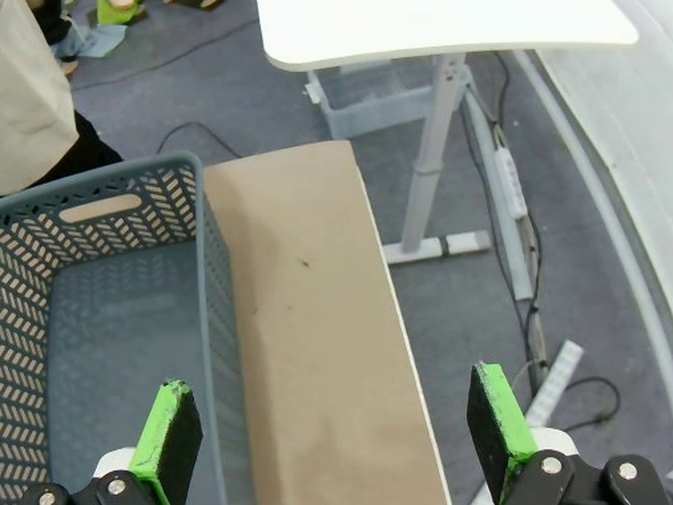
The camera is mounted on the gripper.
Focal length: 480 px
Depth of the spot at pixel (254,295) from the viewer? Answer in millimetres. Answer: 446 millimetres
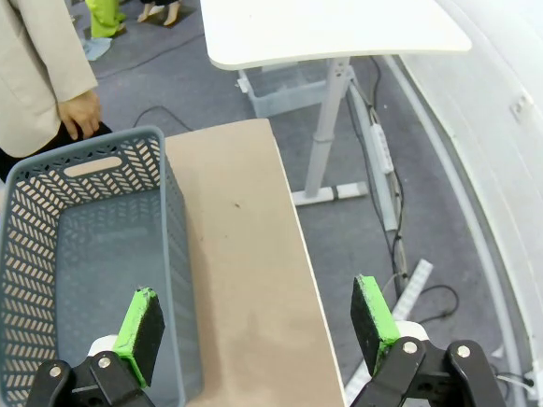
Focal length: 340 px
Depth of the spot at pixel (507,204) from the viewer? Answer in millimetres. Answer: 1186 millimetres
